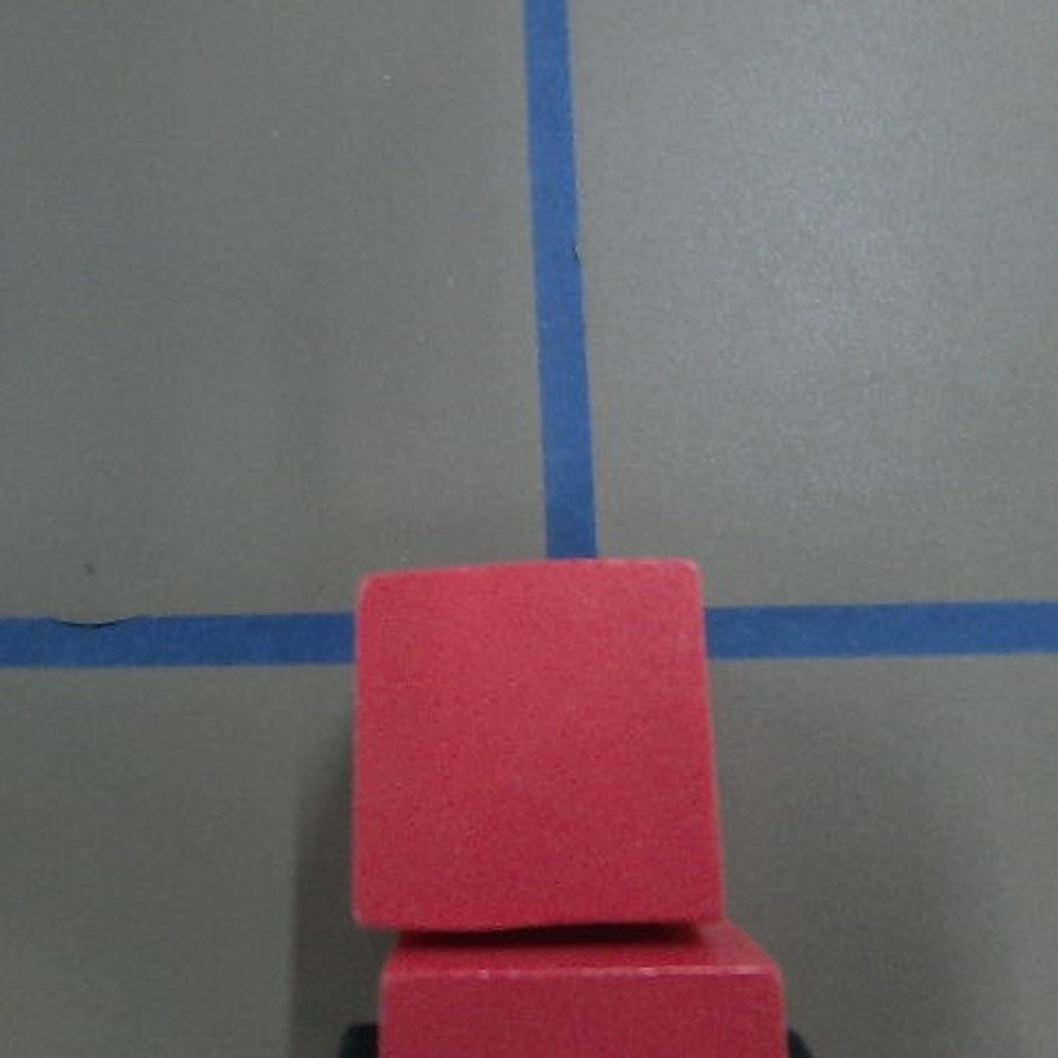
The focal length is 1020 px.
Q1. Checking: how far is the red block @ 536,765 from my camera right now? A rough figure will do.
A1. 14 centimetres

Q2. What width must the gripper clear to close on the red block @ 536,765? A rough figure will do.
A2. 5 centimetres

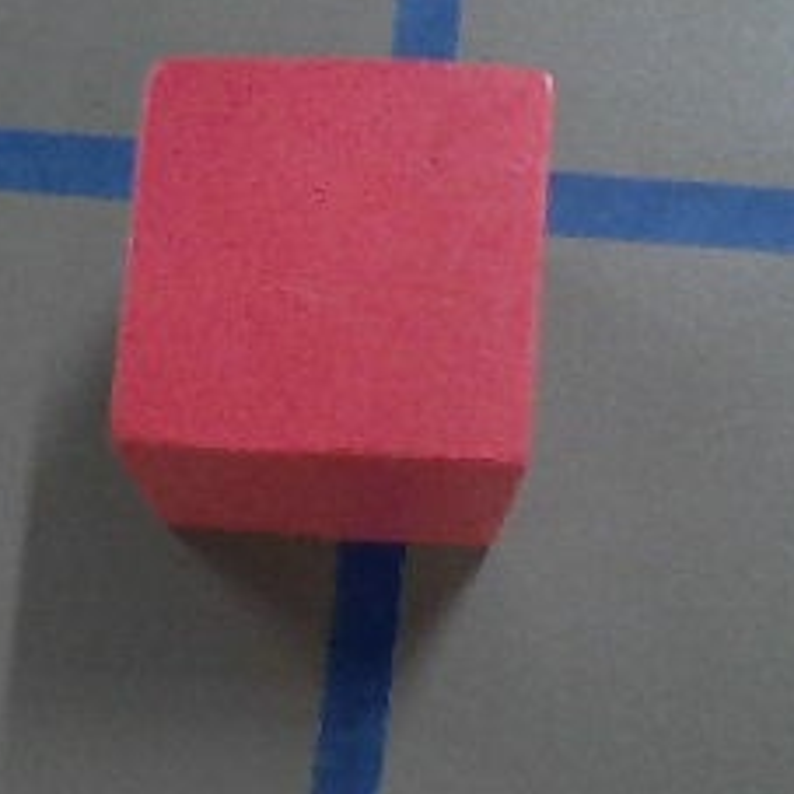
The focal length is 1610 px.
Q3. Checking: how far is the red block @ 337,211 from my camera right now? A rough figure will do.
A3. 20 centimetres

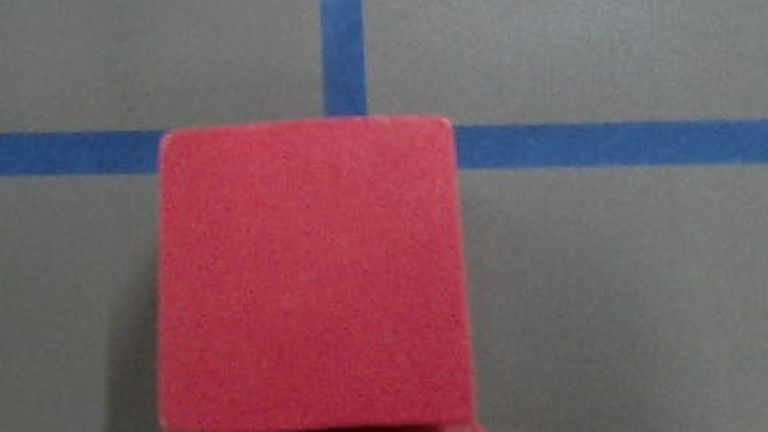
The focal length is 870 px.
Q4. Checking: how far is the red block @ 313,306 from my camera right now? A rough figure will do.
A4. 14 centimetres

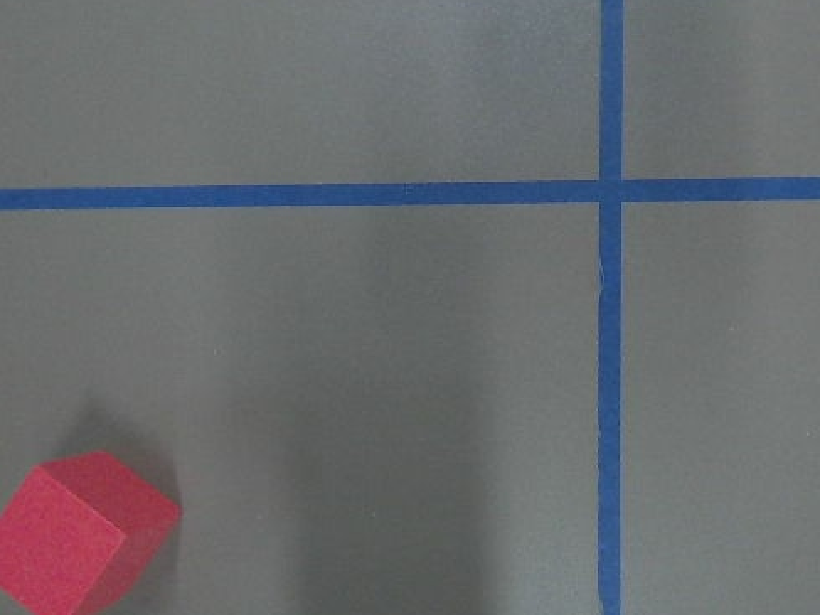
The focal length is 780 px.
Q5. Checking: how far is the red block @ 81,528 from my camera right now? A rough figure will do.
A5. 32 centimetres

